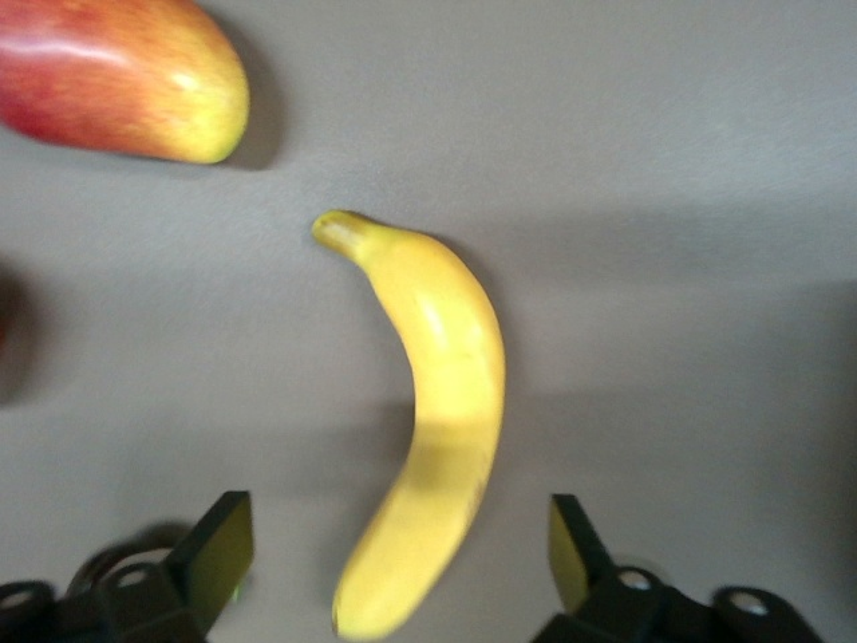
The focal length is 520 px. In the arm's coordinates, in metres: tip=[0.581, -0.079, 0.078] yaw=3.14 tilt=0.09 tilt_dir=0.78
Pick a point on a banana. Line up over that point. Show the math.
Banana: at (435, 304)
Going straight down, the gripper lands at: (414, 466)
Offset right in the picture: about 0.010 m
Offset up in the picture: about 0.065 m
Picture right, in the arm's axes = (cos(yaw), sin(yaw)) = (cos(3.14), sin(3.14)) = (-1.000, 0.002)
Picture up, in the arm's axes = (-sin(yaw), cos(yaw)) = (-0.002, -1.000)
Move = offset right * picture right + offset up * picture up = 0.010 * (-1.000, 0.002) + 0.065 * (-0.002, -1.000) = (-0.010, -0.065) m
New position = tip + move = (0.581, -0.079) + (-0.010, -0.065) = (0.571, -0.144) m
Length of the move = sqrt((-0.010)^2 + (-0.065)^2) = 0.066 m
Lined up before moving (within 0.02 m)? 0.066 >= 0.02, so no
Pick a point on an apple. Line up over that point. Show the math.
Apple: at (126, 77)
Going straight down, the gripper lands at: (414, 466)
Offset right in the picture: about -0.091 m
Offset up in the picture: about 0.145 m
Picture right, in the arm's axes = (cos(yaw), sin(yaw)) = (cos(3.14), sin(3.14)) = (-1.000, 0.002)
Picture up, in the arm's axes = (-sin(yaw), cos(yaw)) = (-0.002, -1.000)
Move = offset right * picture right + offset up * picture up = -0.091 * (-1.000, 0.002) + 0.145 * (-0.002, -1.000) = (0.091, -0.145) m
New position = tip + move = (0.581, -0.079) + (0.091, -0.145) = (0.672, -0.224) m
Length of the move = sqrt(0.091^2 + (-0.145)^2) = 0.171 m
Lined up before moving (within 0.02 m)? 0.171 >= 0.02, so no
